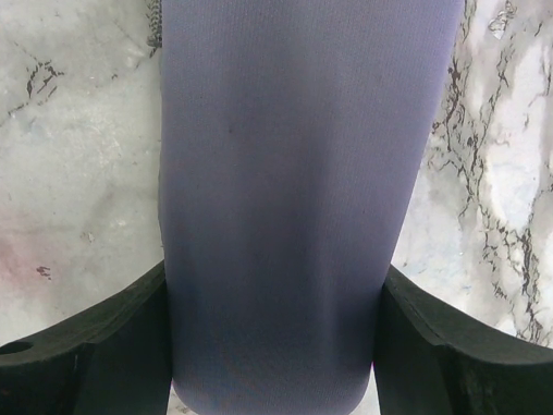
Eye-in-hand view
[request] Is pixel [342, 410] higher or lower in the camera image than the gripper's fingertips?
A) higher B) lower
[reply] B
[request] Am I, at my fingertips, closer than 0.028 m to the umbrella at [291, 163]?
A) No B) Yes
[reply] A
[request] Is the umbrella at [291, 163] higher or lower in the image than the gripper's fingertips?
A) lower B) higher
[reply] B
